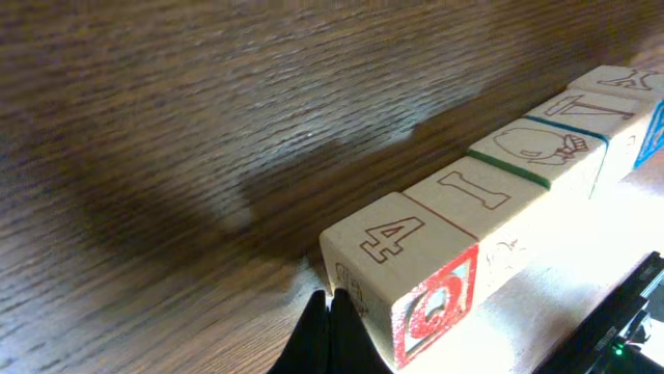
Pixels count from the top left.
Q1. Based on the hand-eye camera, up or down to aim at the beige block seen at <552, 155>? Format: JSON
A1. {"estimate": "up"}

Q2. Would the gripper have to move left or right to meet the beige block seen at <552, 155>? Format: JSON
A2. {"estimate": "right"}

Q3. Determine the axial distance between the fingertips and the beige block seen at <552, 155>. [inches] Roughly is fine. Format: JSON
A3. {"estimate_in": 1}

